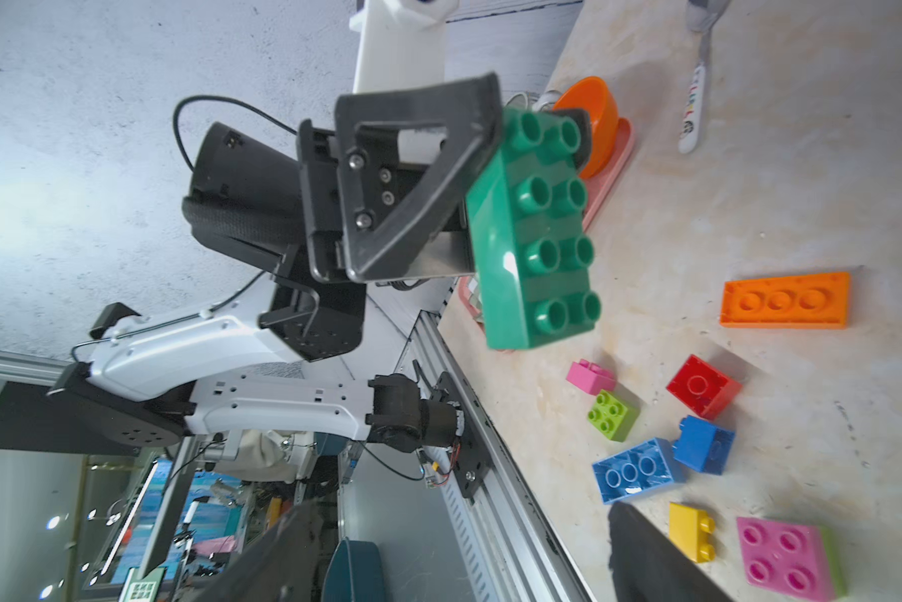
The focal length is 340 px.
**Question:** If a text caption were centered exactly between the studs-up orange long brick seen at (792, 302) and the pink brick seen at (588, 377), on which side of the caption would the studs-up orange long brick seen at (792, 302) be: left or right?
**Answer:** right

**Question:** Does a band rising from the image's bottom edge touch the studs-up orange long brick seen at (792, 302) before it touches the yellow square brick seen at (692, 525)?
**Answer:** no

**Question:** From the camera's view, does putting your hand on the right side of the studs-up orange long brick seen at (792, 302) and pushing move the studs-up orange long brick seen at (792, 302) toward the pink brick seen at (588, 377)?
**Answer:** yes

**Question:** If the arm jogs its gripper a bit to the left in the camera image, does that move it toward or away from the yellow square brick seen at (692, 525)?
**Answer:** away from

**Question:** Is the strip of image to the left of the yellow square brick seen at (692, 525) narrower than the strip to its right?
**Answer:** no

**Question:** What sign is the small blue brick seen at (702, 448)'s horizontal offset from centre if rightward counts as positive, positive or negative?
**Answer:** positive

